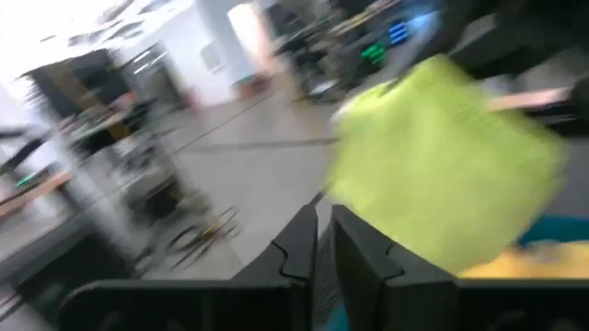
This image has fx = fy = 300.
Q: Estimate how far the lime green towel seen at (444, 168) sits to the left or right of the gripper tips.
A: 7.4 cm to the right.
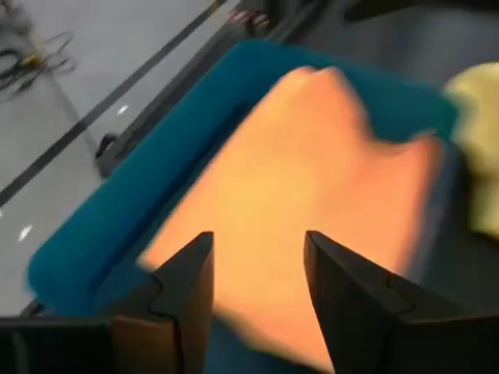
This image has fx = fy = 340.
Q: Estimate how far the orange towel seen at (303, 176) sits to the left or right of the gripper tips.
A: 3.7 cm to the right.
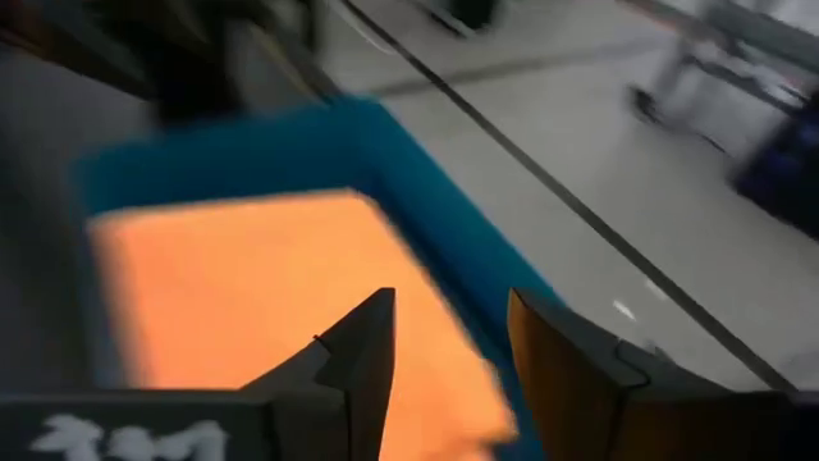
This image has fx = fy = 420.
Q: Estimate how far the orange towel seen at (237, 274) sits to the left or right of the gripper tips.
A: 9.6 cm to the left.
